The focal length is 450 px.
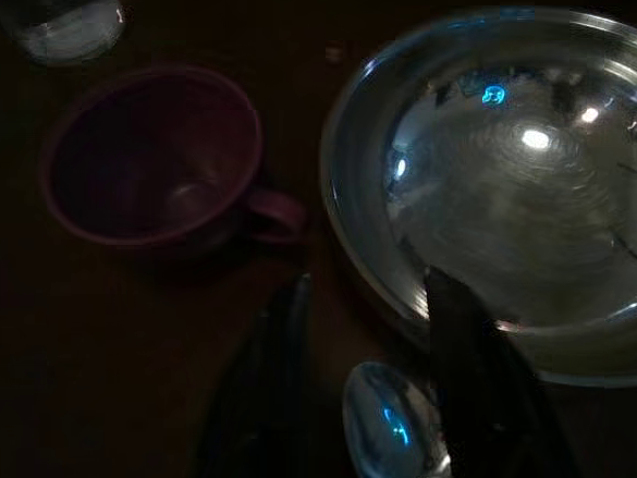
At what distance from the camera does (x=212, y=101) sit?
230mm

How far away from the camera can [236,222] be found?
0.704 feet

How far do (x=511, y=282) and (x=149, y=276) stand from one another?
18.4 cm

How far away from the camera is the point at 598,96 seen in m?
0.229

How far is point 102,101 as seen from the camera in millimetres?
226

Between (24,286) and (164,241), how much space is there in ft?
0.377

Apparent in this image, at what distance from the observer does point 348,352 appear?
212mm

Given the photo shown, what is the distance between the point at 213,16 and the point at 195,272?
0.757ft

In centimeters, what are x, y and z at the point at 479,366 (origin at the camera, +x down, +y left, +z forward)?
(2.2, -2.8, 7.6)

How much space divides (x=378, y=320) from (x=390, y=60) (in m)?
0.131

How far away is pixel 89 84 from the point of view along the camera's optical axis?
0.326m

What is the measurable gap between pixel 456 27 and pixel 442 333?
18.8cm

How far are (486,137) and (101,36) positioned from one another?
0.295 meters

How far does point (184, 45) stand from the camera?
34.1 cm

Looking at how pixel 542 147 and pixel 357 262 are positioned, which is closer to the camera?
pixel 357 262

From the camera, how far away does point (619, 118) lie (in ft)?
0.727

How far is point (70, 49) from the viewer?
0.337 metres

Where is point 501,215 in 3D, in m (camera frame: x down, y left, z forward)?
(-0.012, -0.091, 0.217)

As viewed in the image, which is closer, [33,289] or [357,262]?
[357,262]

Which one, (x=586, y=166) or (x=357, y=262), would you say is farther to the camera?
(x=586, y=166)

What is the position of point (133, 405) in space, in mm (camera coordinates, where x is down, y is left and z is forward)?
(79, 88, 213)
